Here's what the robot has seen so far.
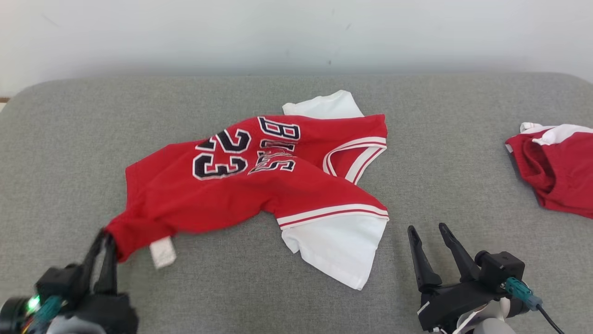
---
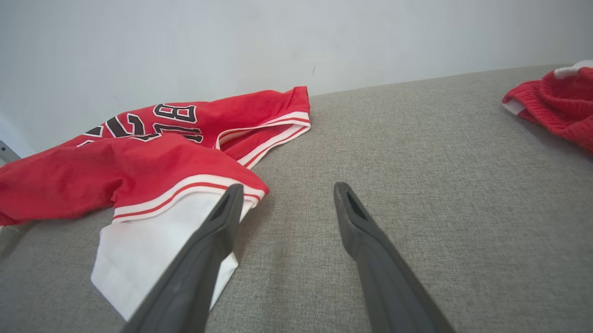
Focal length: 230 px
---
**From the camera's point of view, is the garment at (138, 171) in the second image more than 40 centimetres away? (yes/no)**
no

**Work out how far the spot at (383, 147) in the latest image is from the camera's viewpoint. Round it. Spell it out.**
twenty-one centimetres

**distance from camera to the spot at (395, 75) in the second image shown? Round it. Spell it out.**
forty-eight centimetres

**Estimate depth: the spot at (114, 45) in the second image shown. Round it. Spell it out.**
fifty-four centimetres

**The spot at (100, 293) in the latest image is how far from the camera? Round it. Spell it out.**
seventeen centimetres

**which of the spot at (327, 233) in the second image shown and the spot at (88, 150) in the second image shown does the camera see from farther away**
the spot at (88, 150) in the second image shown

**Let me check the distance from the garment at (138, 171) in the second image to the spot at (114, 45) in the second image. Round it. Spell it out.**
fifty-six centimetres

